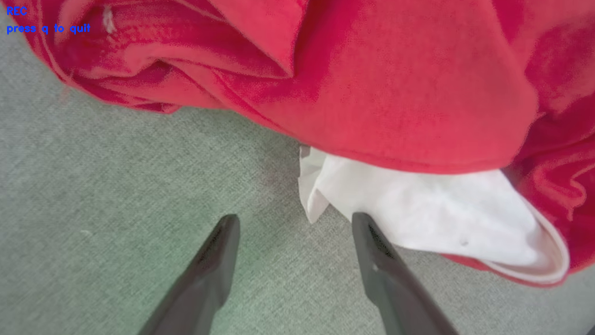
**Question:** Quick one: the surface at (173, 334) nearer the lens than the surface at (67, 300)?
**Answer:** Yes.

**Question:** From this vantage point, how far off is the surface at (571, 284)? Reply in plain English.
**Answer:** 17.9 cm.

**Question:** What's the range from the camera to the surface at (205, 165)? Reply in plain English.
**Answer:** 13.7 cm or so.

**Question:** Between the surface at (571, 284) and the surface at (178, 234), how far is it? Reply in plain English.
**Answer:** About 25.0 cm apart.

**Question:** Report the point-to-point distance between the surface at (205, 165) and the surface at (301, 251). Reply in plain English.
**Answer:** I'd say 6.4 cm.

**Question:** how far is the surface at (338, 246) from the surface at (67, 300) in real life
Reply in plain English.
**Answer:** Best guess: 13.4 cm.

